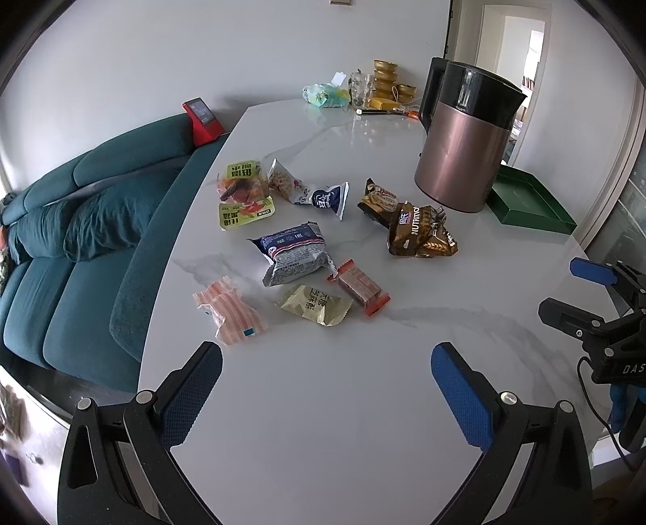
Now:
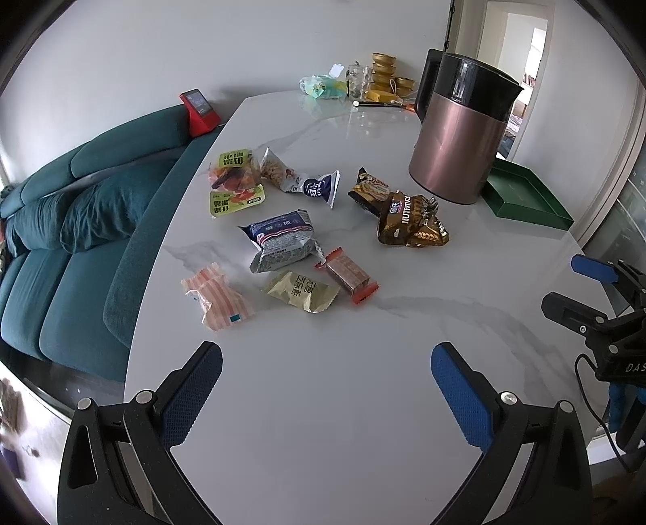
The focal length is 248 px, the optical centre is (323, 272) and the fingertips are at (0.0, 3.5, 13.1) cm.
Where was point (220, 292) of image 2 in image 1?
[233, 306]
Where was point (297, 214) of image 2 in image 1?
[308, 227]
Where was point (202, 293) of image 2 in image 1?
[214, 307]
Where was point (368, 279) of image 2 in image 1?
[380, 291]
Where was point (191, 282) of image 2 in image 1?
[202, 296]
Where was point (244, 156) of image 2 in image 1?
[253, 168]
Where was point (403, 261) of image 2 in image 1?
[413, 272]
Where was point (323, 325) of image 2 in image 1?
[337, 338]
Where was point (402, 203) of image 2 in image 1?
[411, 214]
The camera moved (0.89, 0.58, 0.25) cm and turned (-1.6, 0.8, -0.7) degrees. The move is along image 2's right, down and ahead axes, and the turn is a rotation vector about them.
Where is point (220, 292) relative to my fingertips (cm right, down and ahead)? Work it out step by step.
In image 1: (233, 306)
Lens distortion: small
Without the rotation = (233, 306) rotated by (1.6, -0.8, 0.7) degrees = (229, 298)
Shift in x = 229 - 220 = 9 px, too small to triangulate
Depth by eye ≈ 21.2 cm
Right of the camera ≈ -9.5 cm
Down from the camera ≈ 1.8 cm
From the fingertips = (right, down, depth) - fingertips = (-9.5, 1.8, 21.2) - (0.0, 3.5, 13.1) = (-9.5, -1.7, 8.1) cm
Between the fingers? no
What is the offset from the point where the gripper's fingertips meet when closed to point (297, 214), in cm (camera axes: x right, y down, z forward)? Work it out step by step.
In image 1: (308, 227)
Lens distortion: small
Without the rotation = (308, 227) rotated by (1.6, -0.8, 0.7) degrees = (305, 220)
Shift in x = 305 - 297 = 8 px, too small to triangulate
Depth by eye ≈ 26.5 cm
Right of the camera = (x - centre x) · depth / focal length = (297 - 323) · 26.5 / 248 = -2.8 cm
Down from the camera = (y - centre y) · depth / focal length = (214 - 272) · 26.5 / 248 = -6.2 cm
From the fingertips = (right, down, depth) - fingertips = (-2.8, -6.2, 26.5) - (0.0, 3.5, 13.1) = (-2.8, -9.7, 13.4) cm
Between the fingers? no
